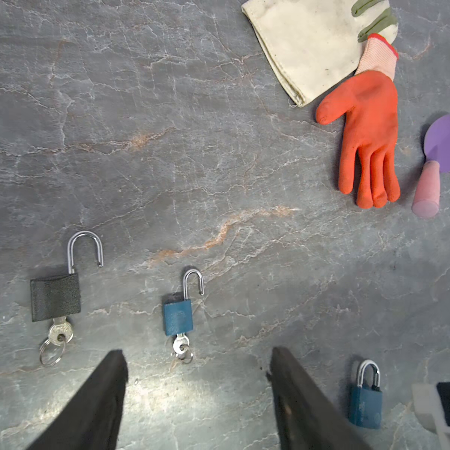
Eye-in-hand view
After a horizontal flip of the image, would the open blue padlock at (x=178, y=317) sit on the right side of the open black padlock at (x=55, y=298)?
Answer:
no
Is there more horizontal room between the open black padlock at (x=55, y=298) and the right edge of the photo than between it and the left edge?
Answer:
yes
